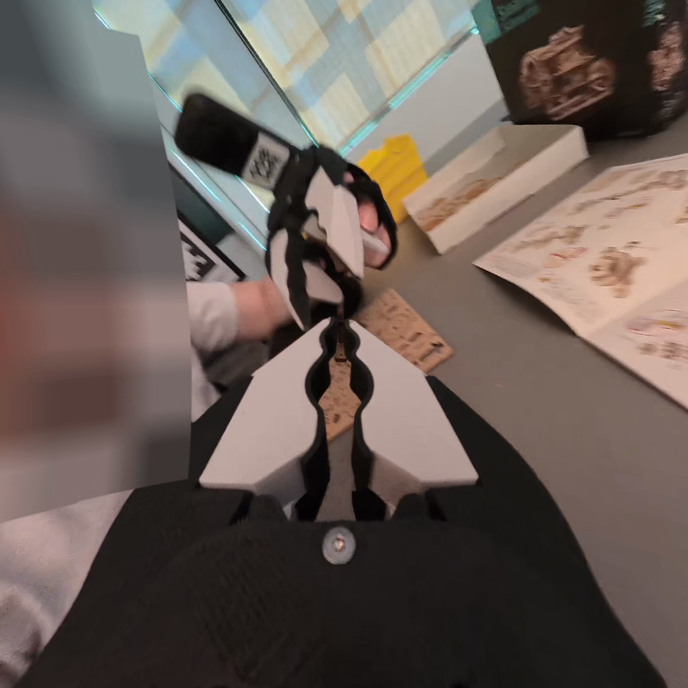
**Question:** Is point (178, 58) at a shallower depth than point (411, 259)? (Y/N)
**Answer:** N

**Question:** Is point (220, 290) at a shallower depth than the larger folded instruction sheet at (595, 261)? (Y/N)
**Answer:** N

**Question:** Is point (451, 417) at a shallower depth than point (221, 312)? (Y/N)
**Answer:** Y

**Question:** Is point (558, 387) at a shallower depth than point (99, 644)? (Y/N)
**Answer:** N

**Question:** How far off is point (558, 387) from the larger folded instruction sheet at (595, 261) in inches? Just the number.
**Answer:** 3.7

